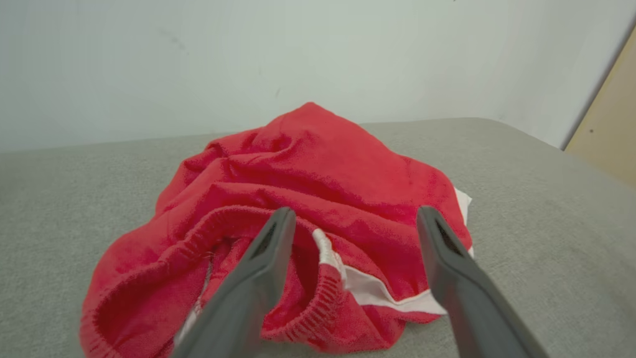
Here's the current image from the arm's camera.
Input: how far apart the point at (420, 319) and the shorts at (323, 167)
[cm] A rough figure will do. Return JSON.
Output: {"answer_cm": 11}
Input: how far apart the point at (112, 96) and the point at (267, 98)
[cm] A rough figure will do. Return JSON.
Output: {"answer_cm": 22}
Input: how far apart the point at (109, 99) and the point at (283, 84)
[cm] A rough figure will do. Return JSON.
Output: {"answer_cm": 26}
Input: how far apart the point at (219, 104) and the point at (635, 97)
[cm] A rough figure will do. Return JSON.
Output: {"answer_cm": 124}
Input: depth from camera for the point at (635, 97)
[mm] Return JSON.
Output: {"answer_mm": 856}
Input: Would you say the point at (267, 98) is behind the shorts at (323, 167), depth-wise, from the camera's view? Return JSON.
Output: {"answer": true}
